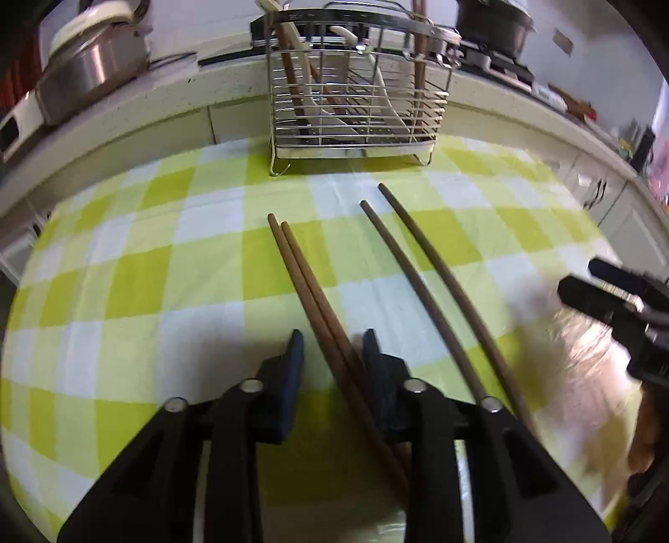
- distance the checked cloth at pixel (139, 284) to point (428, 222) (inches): 9
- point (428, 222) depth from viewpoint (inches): 7
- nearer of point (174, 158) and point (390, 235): point (390, 235)
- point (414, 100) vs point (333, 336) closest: point (333, 336)
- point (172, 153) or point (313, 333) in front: point (313, 333)
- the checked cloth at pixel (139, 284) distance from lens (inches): 6
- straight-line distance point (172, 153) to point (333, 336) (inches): 11
